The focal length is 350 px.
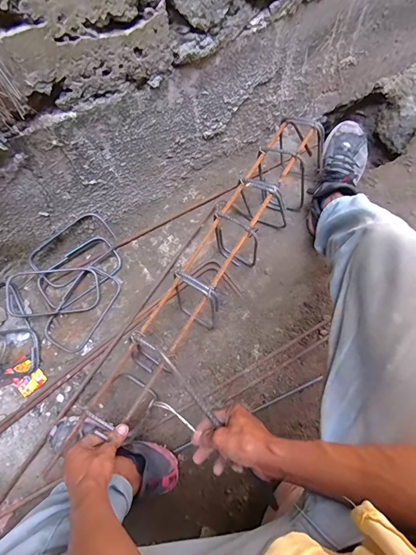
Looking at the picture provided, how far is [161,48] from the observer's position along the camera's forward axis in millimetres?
592

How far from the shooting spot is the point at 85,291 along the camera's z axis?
86.1 centimetres

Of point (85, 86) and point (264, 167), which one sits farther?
point (264, 167)

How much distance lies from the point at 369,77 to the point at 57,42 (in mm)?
917

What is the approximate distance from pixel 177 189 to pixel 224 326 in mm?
388

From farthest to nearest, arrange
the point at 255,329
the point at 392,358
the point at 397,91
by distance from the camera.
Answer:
the point at 397,91 > the point at 255,329 > the point at 392,358

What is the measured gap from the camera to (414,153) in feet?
3.361

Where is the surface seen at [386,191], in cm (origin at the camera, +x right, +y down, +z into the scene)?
(50.8, -24.5, 98.8)

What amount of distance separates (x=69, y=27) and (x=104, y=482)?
25.32 inches

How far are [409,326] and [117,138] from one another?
24.04 inches

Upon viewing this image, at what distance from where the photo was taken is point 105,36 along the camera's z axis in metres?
0.531

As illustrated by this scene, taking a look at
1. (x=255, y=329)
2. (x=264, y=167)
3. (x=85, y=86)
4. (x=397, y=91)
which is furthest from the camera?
(x=397, y=91)

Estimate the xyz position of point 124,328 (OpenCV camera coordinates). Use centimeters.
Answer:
(-20.4, 12.5, 84.6)

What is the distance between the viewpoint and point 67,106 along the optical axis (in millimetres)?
599

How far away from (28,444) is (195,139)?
797 millimetres

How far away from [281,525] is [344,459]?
11.2 cm

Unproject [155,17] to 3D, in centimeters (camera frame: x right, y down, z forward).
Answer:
(-8.2, -40.6, 54.4)

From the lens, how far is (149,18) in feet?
1.774

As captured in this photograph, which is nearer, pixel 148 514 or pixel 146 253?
pixel 148 514

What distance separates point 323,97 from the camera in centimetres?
99.1

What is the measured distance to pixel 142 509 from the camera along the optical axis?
0.694 meters

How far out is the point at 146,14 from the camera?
21.08 inches

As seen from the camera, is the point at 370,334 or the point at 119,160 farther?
the point at 119,160
